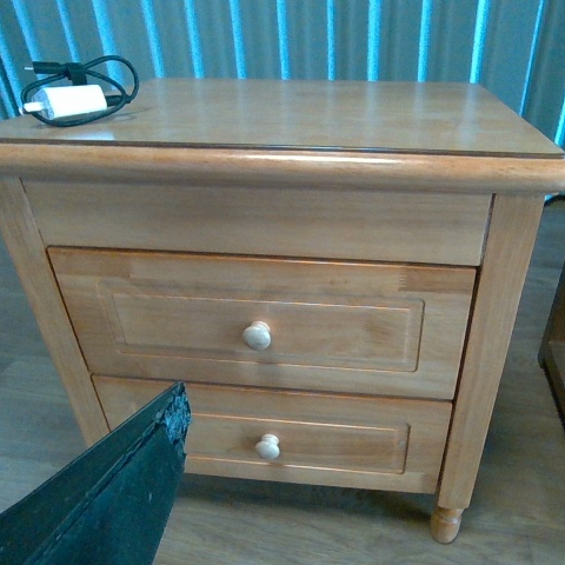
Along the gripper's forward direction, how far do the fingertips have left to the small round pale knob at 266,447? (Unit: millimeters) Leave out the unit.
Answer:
273
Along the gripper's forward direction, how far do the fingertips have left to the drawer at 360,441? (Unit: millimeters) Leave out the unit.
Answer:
280
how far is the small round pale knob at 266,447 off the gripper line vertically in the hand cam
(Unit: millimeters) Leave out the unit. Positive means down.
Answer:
+330
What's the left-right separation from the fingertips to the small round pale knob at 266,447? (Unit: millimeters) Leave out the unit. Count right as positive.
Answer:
-81
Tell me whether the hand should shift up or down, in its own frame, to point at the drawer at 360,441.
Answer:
down
